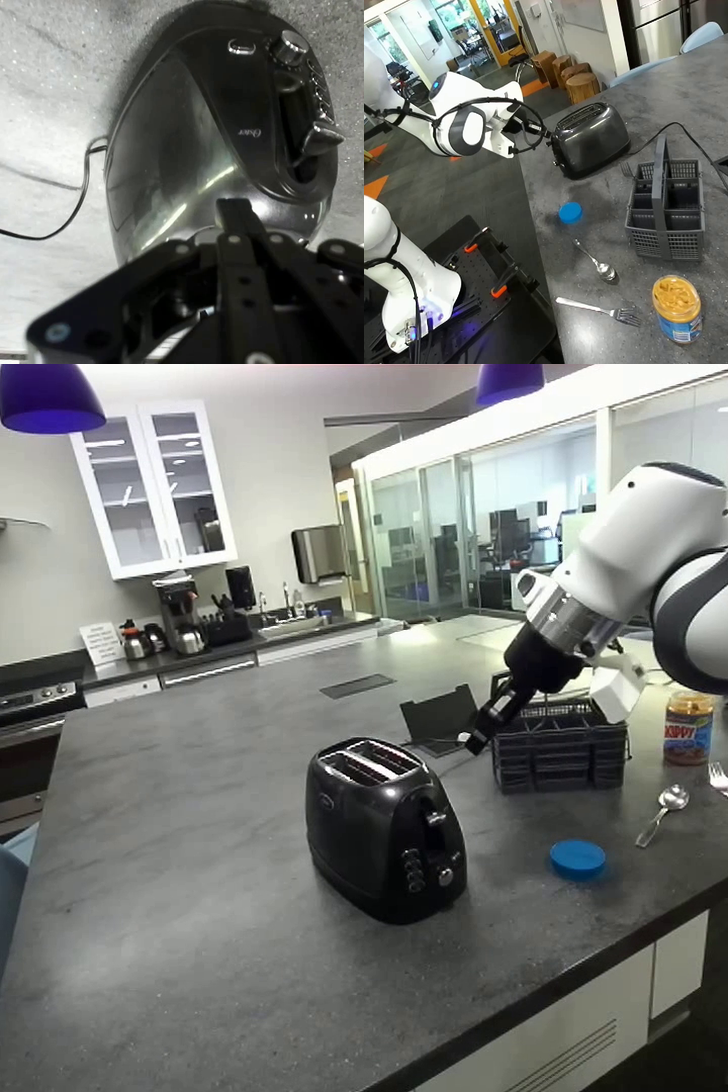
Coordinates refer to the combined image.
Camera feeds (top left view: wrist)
What is the distance between the camera and the lever at pixel 321,140? Reply in plain English.
The camera is 25 centimetres from the lever at pixel 321,140.

In this picture, how far from the camera is the silver knob at pixel 290,48? Reply in plain English.
Around 27 centimetres.

I'd like to know the width of the silver knob at pixel 290,48. Reply in plain English.
I'd say 2 centimetres.

Taking depth into account, what's the distance between the lever at pixel 321,140 and the silver knob at pixel 290,48? Reply in plain English.
Looks like 7 centimetres.

